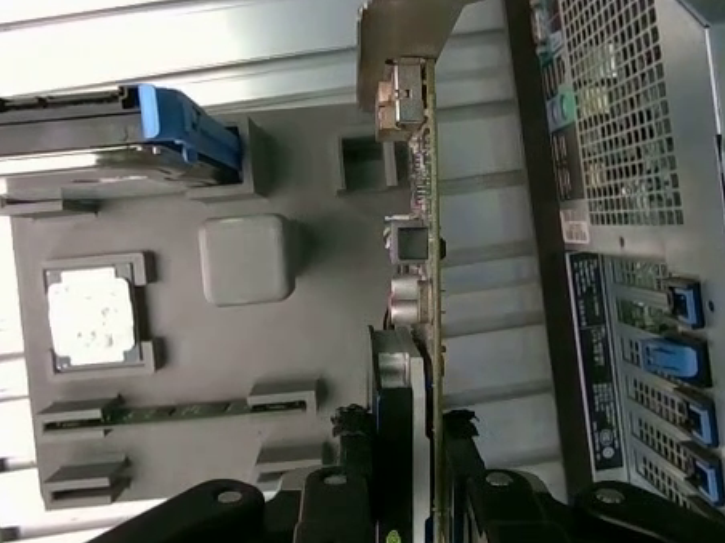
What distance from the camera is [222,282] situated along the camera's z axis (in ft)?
0.680

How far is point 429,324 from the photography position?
157 mm

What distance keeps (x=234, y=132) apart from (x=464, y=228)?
0.135 m

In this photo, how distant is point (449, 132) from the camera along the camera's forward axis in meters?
0.347

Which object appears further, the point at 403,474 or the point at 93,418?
the point at 93,418

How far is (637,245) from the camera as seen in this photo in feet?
0.810

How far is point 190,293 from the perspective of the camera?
34.8cm

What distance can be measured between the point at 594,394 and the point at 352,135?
7.45 inches

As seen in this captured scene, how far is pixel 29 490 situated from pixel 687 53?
38.9 cm

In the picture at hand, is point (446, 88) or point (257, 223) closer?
point (257, 223)

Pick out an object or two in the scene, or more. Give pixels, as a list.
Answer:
- gpu [416,269]

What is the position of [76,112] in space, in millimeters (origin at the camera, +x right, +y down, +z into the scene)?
(-89, -49, 194)

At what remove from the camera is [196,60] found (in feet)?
1.131

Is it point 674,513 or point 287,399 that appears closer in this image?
point 674,513

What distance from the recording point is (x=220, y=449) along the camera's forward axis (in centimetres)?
35.3

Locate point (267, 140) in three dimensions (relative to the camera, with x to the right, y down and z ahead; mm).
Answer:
(-52, -72, 345)

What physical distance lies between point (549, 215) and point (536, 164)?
0.092 feet

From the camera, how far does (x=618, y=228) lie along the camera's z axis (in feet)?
0.866
